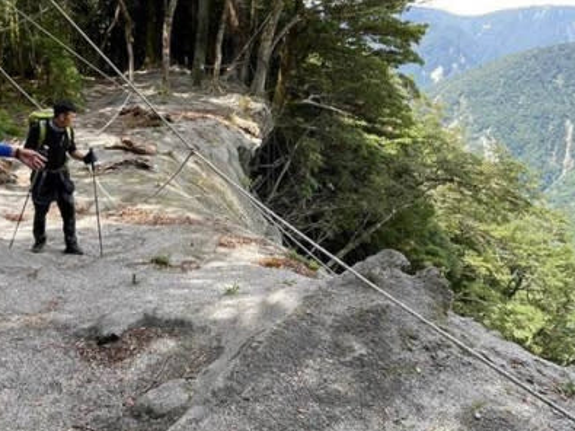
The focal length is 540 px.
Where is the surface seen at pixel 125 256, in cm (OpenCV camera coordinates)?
(-249, 64, 825)

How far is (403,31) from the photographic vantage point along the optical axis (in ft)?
70.7

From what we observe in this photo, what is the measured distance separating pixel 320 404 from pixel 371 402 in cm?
37

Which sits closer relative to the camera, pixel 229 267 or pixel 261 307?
pixel 261 307

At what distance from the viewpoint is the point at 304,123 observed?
939 inches

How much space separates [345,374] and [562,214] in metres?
32.6

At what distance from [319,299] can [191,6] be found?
2586 cm

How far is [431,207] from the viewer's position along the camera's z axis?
2706 centimetres

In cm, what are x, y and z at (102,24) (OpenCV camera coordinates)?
(-984, -1016, 2830)

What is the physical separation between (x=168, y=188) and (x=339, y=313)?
8789 mm

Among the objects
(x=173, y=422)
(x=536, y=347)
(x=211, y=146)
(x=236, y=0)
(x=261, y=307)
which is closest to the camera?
(x=173, y=422)

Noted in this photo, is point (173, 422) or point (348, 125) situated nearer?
point (173, 422)

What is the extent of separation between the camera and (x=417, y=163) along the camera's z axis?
25.1 meters

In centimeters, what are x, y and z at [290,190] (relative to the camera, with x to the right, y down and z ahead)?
(9, -110, 2349)

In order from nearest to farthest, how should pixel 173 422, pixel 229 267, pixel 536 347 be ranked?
1. pixel 173 422
2. pixel 229 267
3. pixel 536 347

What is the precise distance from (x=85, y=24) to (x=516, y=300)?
2761 centimetres

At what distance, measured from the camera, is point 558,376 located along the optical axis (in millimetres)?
5075

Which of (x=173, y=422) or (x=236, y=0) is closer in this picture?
(x=173, y=422)

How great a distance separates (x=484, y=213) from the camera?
33145 mm

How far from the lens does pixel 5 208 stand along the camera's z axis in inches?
404

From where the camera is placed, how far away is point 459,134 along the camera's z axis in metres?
36.7

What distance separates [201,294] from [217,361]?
188 centimetres

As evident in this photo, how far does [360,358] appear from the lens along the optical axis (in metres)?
4.28
